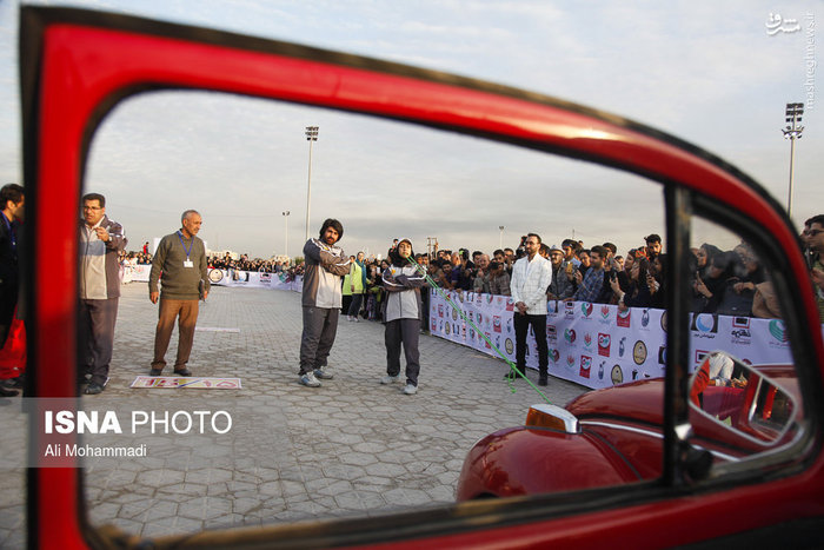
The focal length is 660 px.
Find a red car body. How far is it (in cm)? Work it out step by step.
Location: (605, 443)
Edge pixels: (459, 478), (798, 393)
Size in pixels = √((798 - 459)² + (478 - 393)²) = 349 px
Real size ≈ 122.8 cm
Depth = focal length × real size / size in pixels = 660 × 122.8 / 349 = 232.2 cm
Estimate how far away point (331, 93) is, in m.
1.749
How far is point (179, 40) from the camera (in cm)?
169.0
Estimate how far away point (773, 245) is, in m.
2.050
